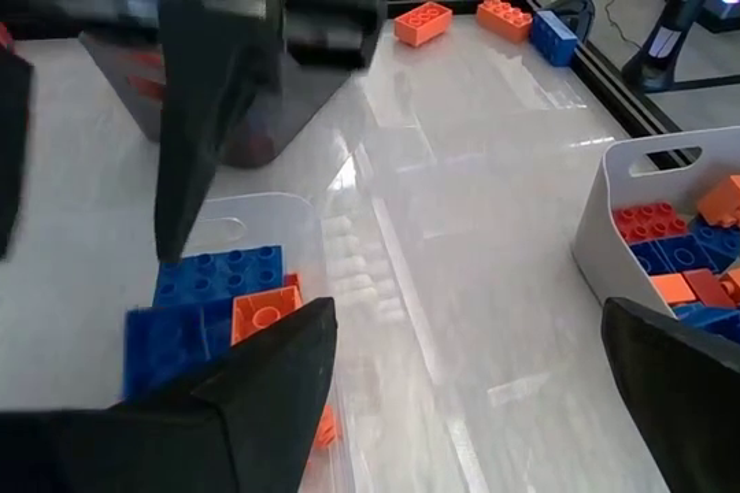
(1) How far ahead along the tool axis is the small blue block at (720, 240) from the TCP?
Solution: Approx. 196 millimeters
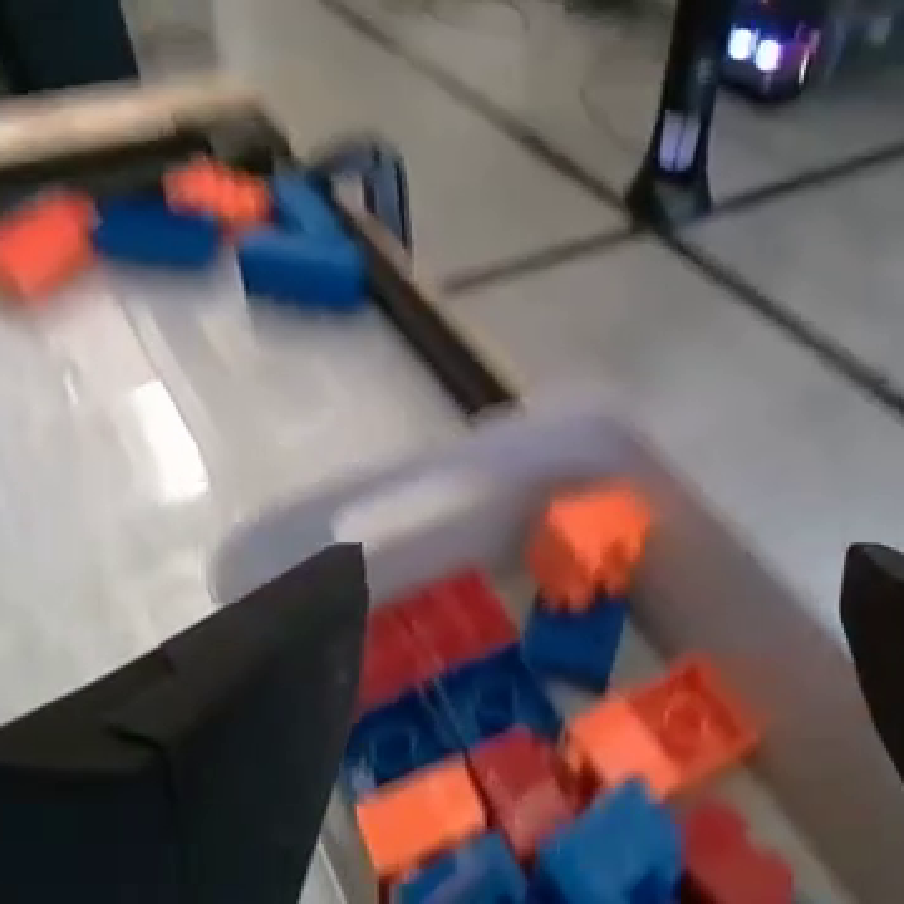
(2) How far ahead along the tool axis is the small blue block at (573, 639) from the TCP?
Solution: Approx. 136 millimeters
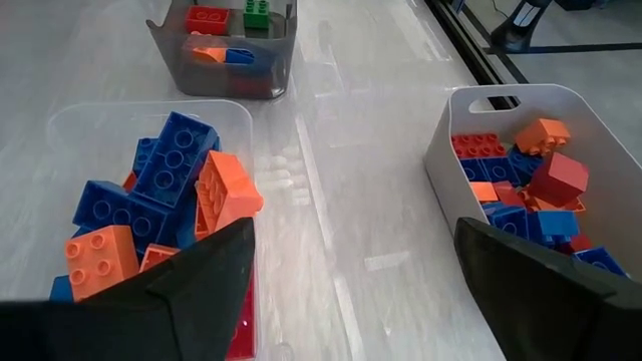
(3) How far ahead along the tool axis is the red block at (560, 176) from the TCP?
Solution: Approx. 160 millimeters
